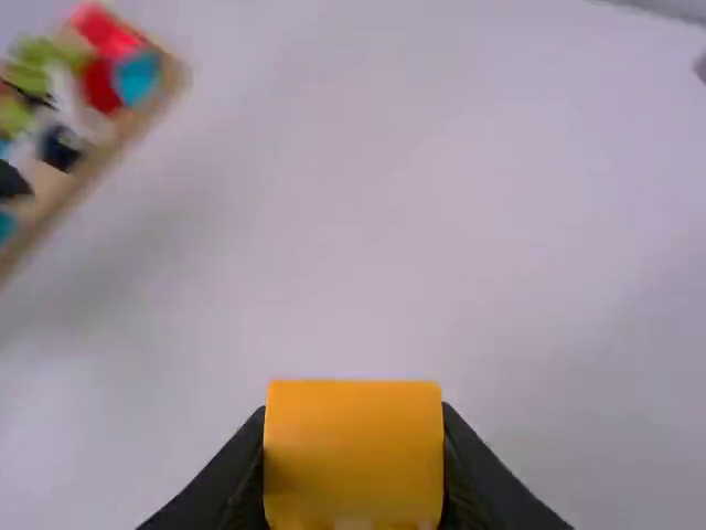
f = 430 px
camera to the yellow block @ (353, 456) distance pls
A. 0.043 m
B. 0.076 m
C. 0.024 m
B.
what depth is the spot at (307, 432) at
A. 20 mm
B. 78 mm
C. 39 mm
B.
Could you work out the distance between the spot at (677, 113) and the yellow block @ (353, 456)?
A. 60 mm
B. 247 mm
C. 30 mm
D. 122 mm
B.
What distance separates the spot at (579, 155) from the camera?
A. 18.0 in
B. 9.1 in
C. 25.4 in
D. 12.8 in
B.
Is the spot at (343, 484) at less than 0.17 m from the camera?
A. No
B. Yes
B.
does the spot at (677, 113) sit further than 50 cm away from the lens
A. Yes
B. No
B.
